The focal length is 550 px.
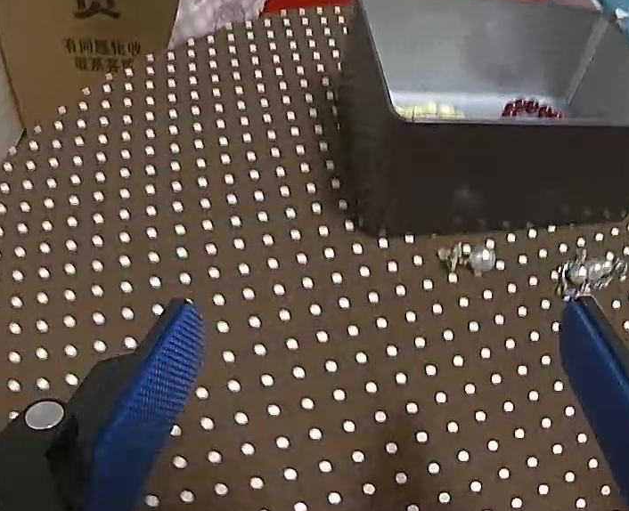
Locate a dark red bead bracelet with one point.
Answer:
(530, 106)

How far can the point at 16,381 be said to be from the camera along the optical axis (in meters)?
0.18

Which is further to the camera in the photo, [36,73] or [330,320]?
[36,73]

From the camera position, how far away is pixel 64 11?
816mm

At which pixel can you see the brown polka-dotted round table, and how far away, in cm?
(293, 455), 18.1 cm

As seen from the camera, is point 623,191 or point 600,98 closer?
point 623,191

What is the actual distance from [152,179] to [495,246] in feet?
0.52

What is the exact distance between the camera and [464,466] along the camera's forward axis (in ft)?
0.60

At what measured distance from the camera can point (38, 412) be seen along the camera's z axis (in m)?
0.08

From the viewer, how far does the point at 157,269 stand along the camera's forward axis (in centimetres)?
21.6

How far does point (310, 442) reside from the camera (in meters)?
0.18

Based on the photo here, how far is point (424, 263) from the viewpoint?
23.0 cm

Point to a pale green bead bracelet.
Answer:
(424,108)

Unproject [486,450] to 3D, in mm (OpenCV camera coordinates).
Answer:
(59, 73, 186)

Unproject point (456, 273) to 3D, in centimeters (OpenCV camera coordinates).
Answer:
(6.0, 0.8, 22.8)

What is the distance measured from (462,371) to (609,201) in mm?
114

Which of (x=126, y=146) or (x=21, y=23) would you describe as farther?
(x=21, y=23)

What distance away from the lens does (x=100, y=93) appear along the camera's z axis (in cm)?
26.8

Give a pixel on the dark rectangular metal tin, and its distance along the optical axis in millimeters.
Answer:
(508, 171), 206 millimeters

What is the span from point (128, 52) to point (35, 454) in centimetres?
94.6

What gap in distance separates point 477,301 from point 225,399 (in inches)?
4.27
